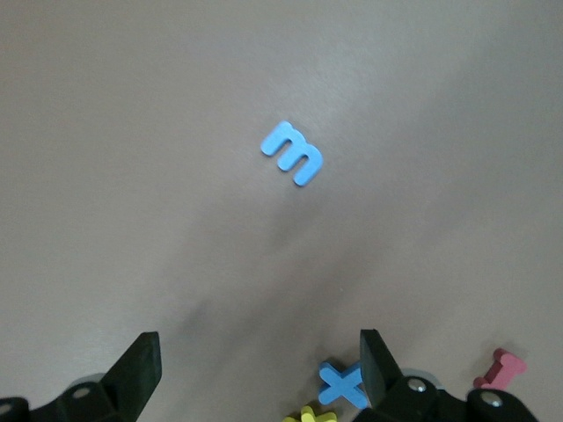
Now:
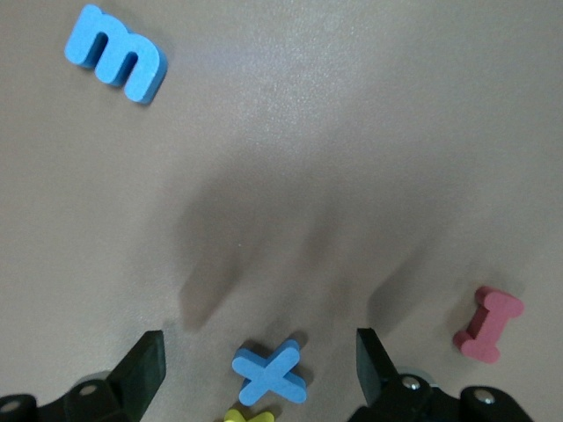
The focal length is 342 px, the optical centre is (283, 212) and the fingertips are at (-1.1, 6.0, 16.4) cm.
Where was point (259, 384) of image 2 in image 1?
[335, 390]
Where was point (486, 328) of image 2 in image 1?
[499, 377]
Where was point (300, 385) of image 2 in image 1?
[364, 395]
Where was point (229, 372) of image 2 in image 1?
[313, 377]
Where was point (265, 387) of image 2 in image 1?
[339, 392]
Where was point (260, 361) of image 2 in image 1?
[338, 373]
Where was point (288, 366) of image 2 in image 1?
[359, 380]
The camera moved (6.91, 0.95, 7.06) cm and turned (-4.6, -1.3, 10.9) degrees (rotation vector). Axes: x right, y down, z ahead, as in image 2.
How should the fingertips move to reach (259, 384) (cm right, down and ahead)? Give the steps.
Match in image 1: (335, 390)
Lens distortion: small
Without the rotation = (335, 390) rotated by (4.6, 1.3, -10.9) degrees = (370, 344)
Disparity in x = 370 - 259 = 111 px
Pixels from centre = 370 - 283 = 87 px
Depth = (focal length × move right - pixels from centre × move ahead) / disparity = (342 × 6.91 - 87 × 7.06) / 111 = (2363.22 - 614.22) / 111 = 1749 / 111 = 15.8 cm
Right of the camera = (x - centre x) × depth / focal length = (259 - 283) × 15.8 / 342 = -1.1 cm
Down from the camera = (y - centre y) × depth / focal length = (384 - 212) × 15.8 / 342 = 7.9 cm
Offset = (right, down, depth) - fingertips = (-1.1, 7.9, 15.8) - (-1.1, 6.0, 16.4) = (0.0, 1.9, -0.6) cm
Would the fingertips close on that exact spot? no
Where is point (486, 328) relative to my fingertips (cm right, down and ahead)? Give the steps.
Match in image 1: (499, 377)
Lens distortion: small
Without the rotation = (499, 377) rotated by (4.6, 1.3, -10.9) degrees = (528, 304)
Disparity in x = 528 - 486 = 42 px
Pixels from centre = 528 - 283 = 245 px
Depth = (focal length × move right - pixels from centre × move ahead) / disparity = (342 × 6.91 - 245 × 7.06) / 42 = (2363.22 - 1729.7) / 42 = 633.52 / 42 = 15.1 cm
Right of the camera = (x - centre x) × depth / focal length = (486 - 283) × 15.1 / 342 = 9.0 cm
Down from the camera = (y - centre y) × depth / focal length = (328 - 212) × 15.1 / 342 = 5.1 cm
Offset = (right, down, depth) - fingertips = (9.0, 5.1, 15.1) - (-1.1, 6.0, 16.4) = (10.1, -0.9, -1.3) cm
Would the fingertips close on that exact spot? no
